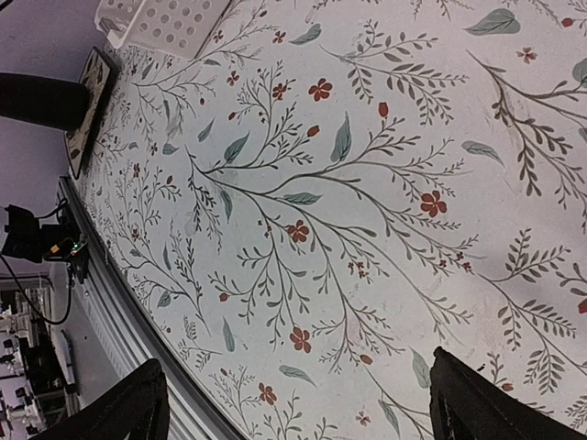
The axial distance from the jaws to the white basket @ (170,27) is 23 centimetres.
To line the gripper up with the white basket @ (170,27), it should move 11 centimetres to the left and 15 centimetres up.
